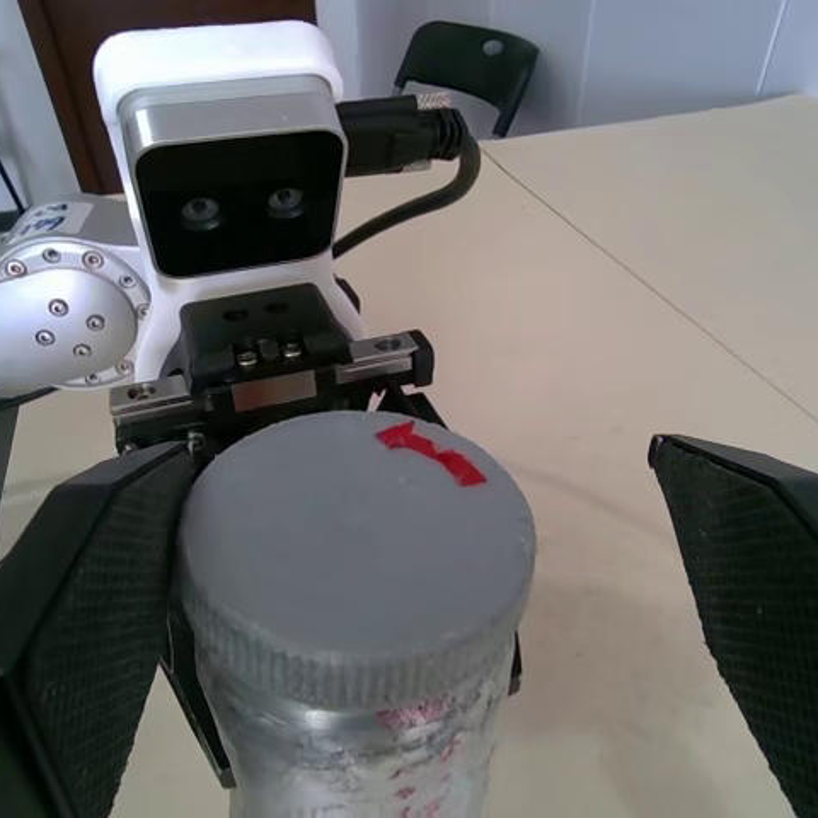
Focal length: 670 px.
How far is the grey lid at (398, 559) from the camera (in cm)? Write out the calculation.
Real size ≈ 4.4 cm
Edges: (181, 559), (534, 559)
Apparent size = 534 − 181 = 353 px
Depth = focal length × real size ÷ apparent size = 670 × 4.4 ÷ 353 = 8.4 cm
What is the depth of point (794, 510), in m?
0.071
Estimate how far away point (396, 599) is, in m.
0.077
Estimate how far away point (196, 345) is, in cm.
14.7
